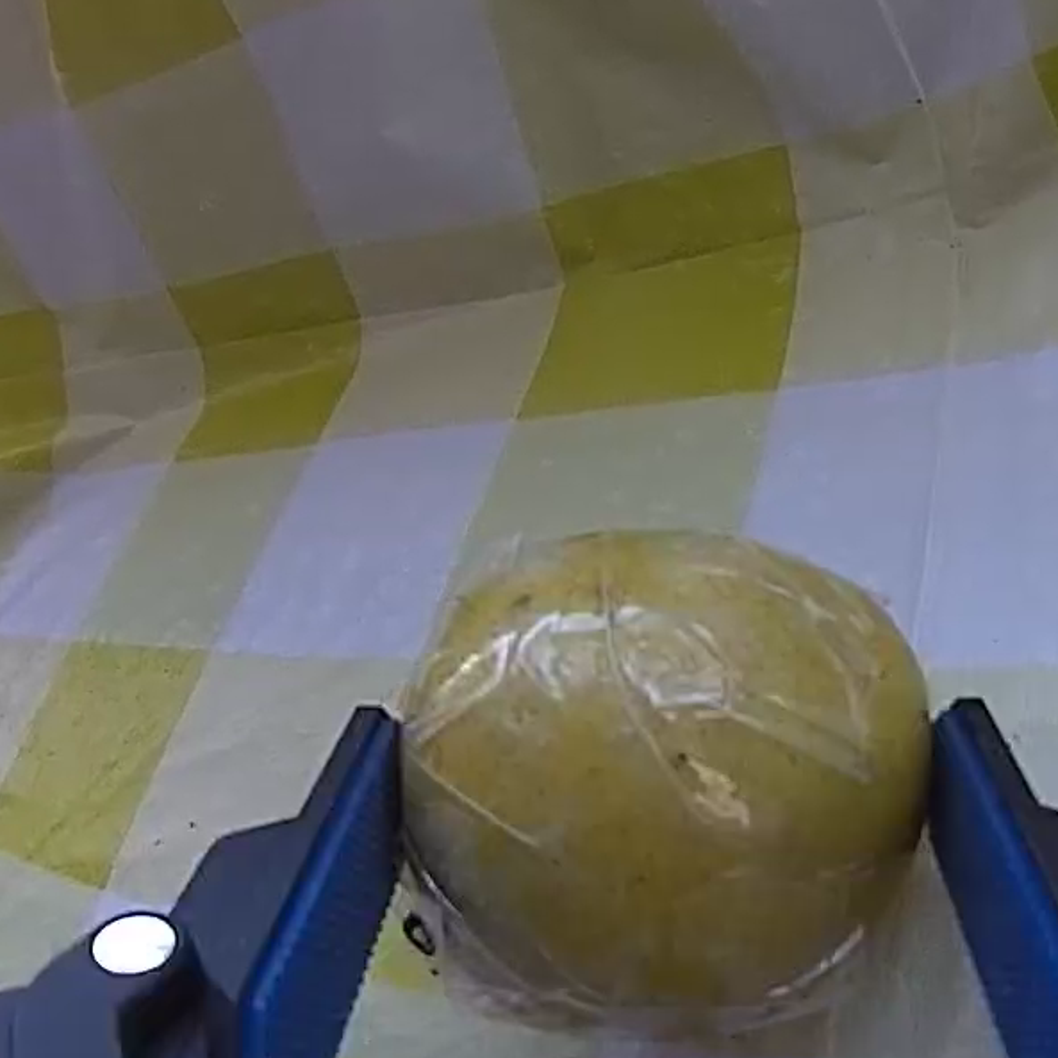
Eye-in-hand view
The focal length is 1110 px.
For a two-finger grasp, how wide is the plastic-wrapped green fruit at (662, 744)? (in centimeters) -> I'd estimate 5.4 centimeters.
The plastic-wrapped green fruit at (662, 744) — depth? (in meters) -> Depth: 0.100 meters.
